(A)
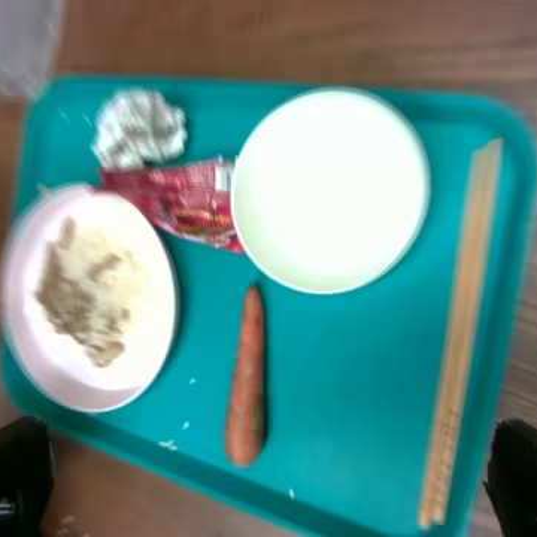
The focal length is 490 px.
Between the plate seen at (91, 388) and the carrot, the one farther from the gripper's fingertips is the plate.
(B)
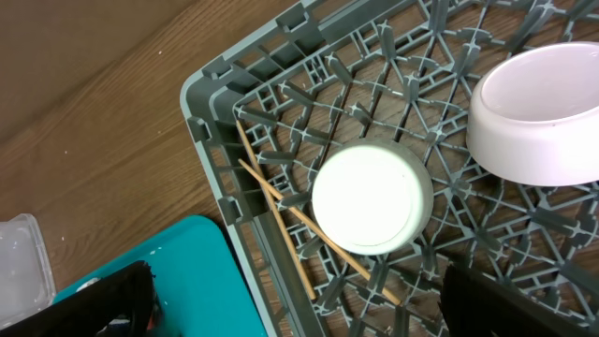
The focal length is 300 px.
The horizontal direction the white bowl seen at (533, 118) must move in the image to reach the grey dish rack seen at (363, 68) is left.
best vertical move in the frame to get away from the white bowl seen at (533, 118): down
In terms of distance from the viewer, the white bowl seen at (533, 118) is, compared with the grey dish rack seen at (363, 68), closer.
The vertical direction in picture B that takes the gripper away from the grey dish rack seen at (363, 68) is down.
